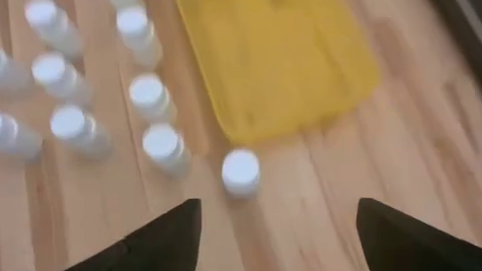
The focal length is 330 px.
[request] Seen from the reverse side of a transparent slide of this photo, which side of the bottle cap at [69, 122] is the round cap at [161, 138] on: left or right?
A: left
B: right
[reply] A
[request] Which side of the bottle cap at [69, 122] do I put my fingers on to slide it closer to the gripper, right or left, in the camera view?
A: left
B: right
[reply] A
